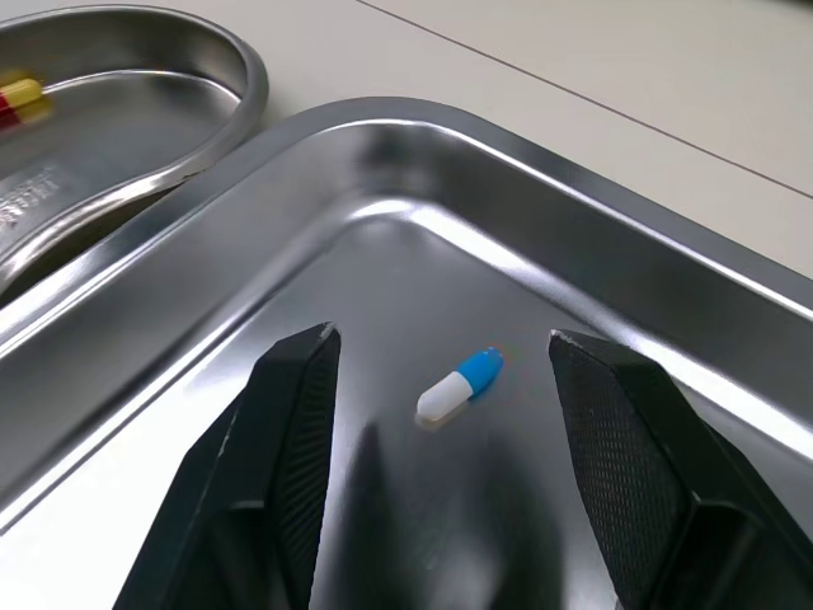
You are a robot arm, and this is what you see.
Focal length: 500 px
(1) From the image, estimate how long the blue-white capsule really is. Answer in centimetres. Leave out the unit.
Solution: 2.7
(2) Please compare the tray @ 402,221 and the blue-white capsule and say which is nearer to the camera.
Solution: blue-white capsule
